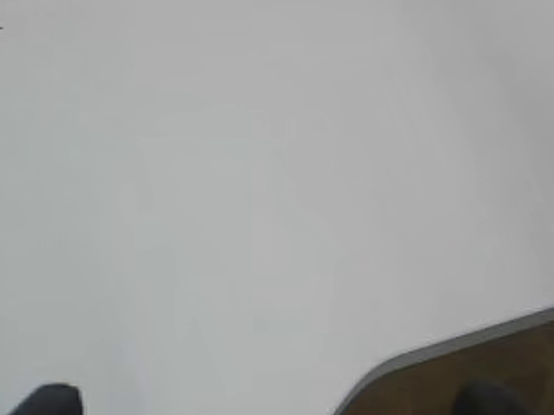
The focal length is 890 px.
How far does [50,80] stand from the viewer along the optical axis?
43.8 centimetres

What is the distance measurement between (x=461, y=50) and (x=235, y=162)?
13.6 centimetres

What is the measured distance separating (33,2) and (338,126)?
17.3cm

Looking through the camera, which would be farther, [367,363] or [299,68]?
[299,68]

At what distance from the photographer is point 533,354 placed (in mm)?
1129

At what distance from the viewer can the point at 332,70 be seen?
1.480 ft

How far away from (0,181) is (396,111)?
19.0cm

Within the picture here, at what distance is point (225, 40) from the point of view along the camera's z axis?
1.505ft

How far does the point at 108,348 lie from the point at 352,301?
0.341 feet

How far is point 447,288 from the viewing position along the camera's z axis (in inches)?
15.23

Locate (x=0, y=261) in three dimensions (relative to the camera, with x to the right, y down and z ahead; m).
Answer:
(-0.119, 0.023, 0.383)

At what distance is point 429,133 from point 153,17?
154mm

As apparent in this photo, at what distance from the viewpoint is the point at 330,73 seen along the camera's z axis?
45.0 centimetres

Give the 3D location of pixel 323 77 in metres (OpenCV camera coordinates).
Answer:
(0.023, -0.065, 0.448)

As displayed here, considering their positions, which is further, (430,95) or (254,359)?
(430,95)

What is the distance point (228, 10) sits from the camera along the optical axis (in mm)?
470

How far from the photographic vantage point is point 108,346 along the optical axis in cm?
36.4

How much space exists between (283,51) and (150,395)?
0.193m

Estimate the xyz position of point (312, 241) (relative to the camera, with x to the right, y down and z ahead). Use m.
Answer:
(0.016, 0.015, 0.396)

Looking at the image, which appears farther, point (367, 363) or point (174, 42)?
point (174, 42)

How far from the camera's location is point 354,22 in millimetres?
469
